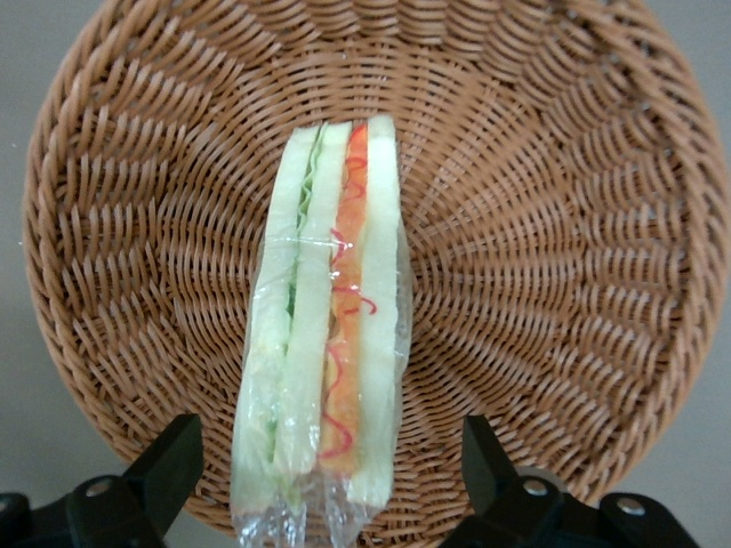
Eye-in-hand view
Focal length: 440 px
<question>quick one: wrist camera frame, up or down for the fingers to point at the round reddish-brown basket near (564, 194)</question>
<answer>up</answer>
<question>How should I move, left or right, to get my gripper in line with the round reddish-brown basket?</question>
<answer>right</answer>
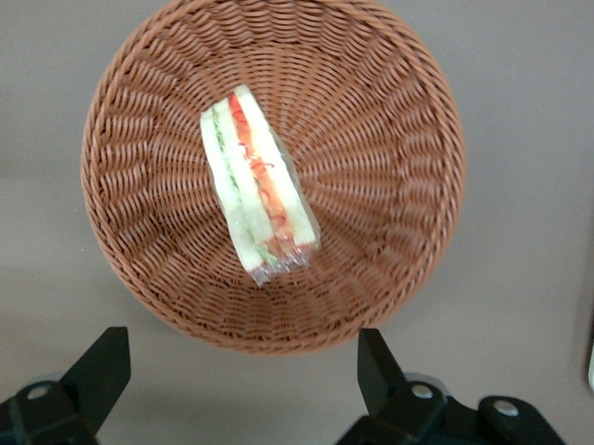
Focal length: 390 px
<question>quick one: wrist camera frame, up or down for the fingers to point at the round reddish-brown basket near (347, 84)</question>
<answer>up</answer>
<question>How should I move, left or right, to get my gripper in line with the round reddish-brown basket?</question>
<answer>right</answer>
